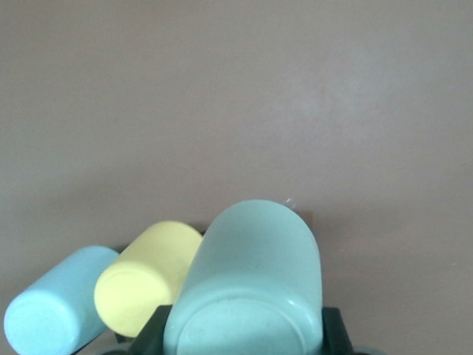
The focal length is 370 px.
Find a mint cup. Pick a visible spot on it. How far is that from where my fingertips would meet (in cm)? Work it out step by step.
Where the fingertips would meet: at (250, 324), depth ~ 16.4 cm
Mint cup: at (244, 327), depth ~ 12.5 cm
Ahead = object depth - fingertip depth = 12.5 - 16.4 = -3.9 cm
Right of the fingertips ~ 0.0 cm
Down from the fingertips ~ -1.3 cm
Total distance = sqrt(ahead**2 + right**2 + down**2) = sqrt((-3.9)**2 + 0.0**2 + (-1.3)**2) = 4.1 cm
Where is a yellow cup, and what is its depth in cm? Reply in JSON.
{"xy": [144, 280], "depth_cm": 25.3}
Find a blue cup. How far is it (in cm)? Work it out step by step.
Pixel: (51, 320)
Edge pixels: (45, 274), (92, 338)
Apparent size = sqrt((92 - 45)**2 + (338 - 274)**2) = 79 px
True size ~ 6.2 cm
Depth = focal length * true size / apparent size = 370 * 6.2 / 79 = 29.0 cm
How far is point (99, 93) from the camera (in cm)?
41.0
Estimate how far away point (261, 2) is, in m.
0.388
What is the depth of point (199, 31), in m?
0.396
